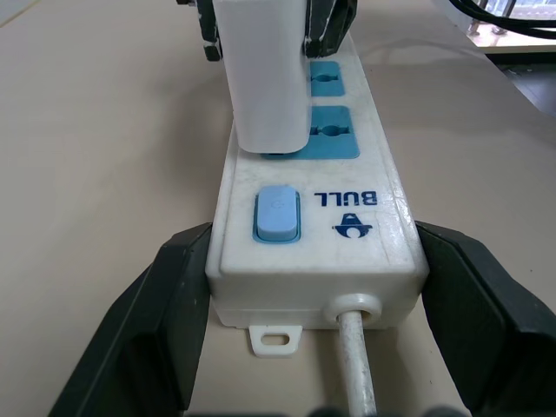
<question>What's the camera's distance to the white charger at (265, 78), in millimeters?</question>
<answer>It's about 92 millimeters away.</answer>
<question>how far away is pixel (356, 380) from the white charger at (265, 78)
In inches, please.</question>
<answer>Straight line: 3.2 inches.</answer>
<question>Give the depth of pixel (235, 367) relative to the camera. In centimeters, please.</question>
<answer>Roughly 9.9 centimeters.</answer>
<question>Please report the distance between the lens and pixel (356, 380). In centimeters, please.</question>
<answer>Roughly 8.1 centimeters.</answer>
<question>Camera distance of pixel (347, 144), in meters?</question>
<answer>It's about 0.120 meters away.</answer>
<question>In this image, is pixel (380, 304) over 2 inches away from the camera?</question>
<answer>Yes</answer>
